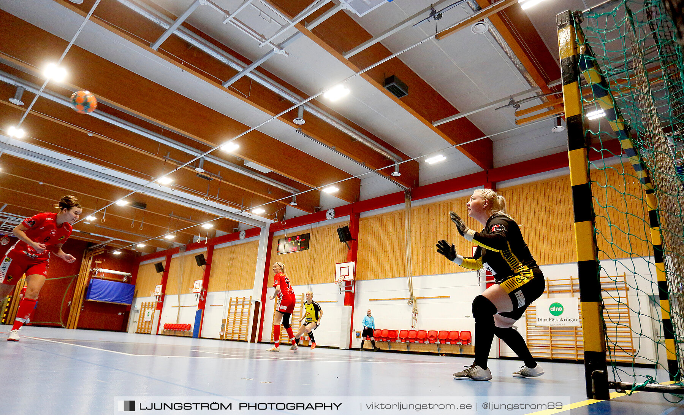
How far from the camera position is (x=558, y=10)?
26.8ft

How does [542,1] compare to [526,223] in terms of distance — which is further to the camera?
[526,223]

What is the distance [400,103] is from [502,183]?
5276mm

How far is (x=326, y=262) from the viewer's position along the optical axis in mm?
17656

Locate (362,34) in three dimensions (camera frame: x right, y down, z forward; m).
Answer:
(0.47, -3.96, 8.89)

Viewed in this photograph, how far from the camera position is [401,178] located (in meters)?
14.6

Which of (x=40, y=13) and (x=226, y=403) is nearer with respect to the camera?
(x=226, y=403)

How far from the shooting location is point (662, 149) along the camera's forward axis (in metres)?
3.47

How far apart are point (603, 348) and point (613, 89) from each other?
23.6 feet

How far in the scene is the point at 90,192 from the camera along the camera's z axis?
707 inches

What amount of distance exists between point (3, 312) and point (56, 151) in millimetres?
18292

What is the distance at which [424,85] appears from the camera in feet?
35.5

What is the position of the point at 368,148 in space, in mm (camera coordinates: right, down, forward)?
(947, -2083, 13703)

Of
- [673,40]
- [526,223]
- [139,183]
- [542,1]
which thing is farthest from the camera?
[139,183]

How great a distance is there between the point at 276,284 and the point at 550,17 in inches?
324

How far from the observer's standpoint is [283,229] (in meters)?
20.2

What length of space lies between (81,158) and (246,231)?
944cm

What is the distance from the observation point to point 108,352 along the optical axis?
419 centimetres

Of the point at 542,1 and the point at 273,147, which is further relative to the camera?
the point at 273,147

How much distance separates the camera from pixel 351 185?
16875mm

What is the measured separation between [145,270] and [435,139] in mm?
25914

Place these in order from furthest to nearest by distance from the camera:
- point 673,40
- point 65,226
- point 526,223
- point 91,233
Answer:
point 91,233
point 526,223
point 65,226
point 673,40

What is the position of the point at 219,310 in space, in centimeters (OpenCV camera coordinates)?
(-699, 587, 2216)
